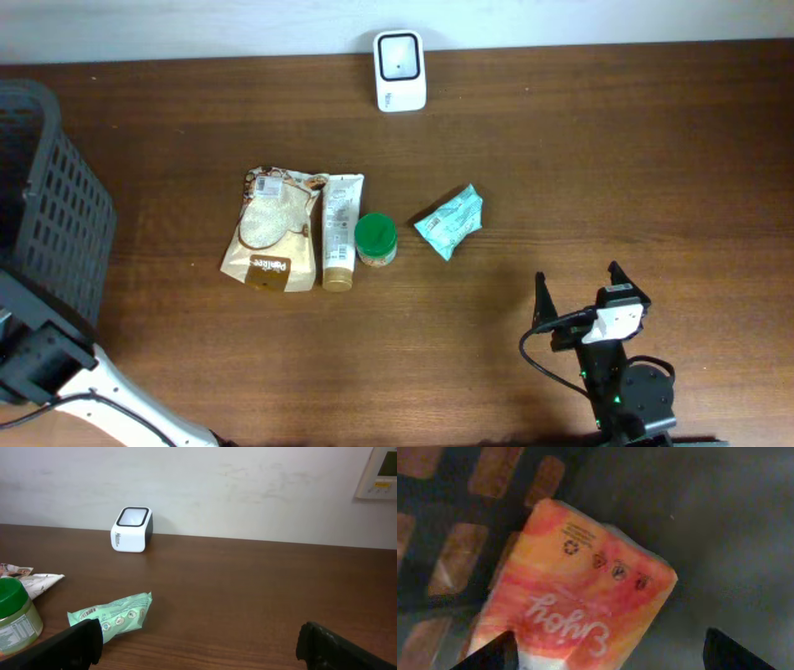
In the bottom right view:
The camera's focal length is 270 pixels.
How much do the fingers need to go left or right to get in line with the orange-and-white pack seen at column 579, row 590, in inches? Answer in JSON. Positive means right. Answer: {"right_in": -0.4}
